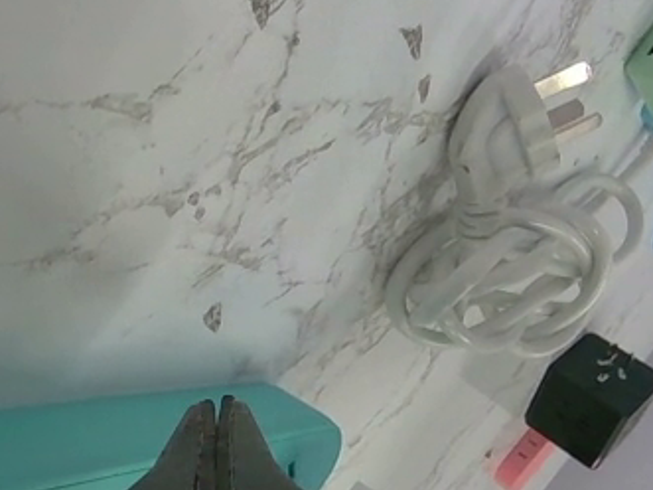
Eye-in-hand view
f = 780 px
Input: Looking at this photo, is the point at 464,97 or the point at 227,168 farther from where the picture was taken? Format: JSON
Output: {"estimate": "point at 464,97"}
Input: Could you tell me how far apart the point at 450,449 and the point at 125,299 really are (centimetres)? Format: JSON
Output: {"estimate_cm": 34.1}
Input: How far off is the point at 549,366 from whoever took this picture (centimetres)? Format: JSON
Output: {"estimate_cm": 54.7}
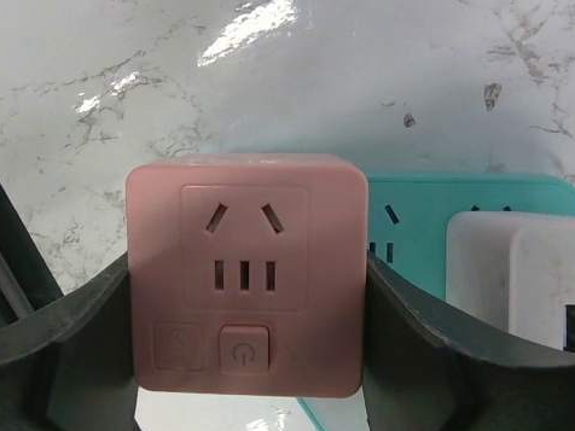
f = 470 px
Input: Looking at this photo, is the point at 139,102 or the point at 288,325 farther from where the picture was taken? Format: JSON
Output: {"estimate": "point at 139,102"}
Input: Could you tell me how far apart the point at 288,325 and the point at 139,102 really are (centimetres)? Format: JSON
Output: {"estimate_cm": 13.1}
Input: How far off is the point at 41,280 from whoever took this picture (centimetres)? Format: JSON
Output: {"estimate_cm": 23.2}
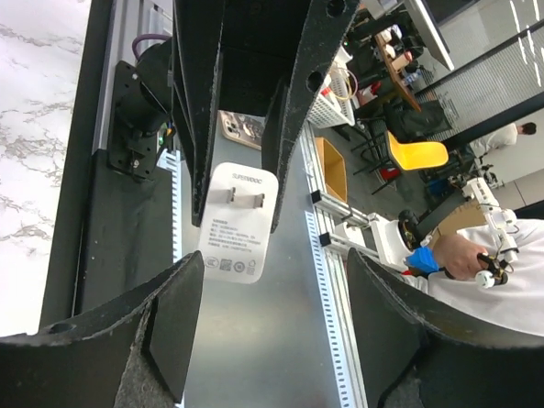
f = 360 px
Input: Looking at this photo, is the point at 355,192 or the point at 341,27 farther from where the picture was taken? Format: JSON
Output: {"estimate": "point at 355,192"}
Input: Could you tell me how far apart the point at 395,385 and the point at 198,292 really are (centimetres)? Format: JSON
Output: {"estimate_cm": 7.9}
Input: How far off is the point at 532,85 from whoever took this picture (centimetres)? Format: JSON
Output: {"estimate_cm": 365.9}
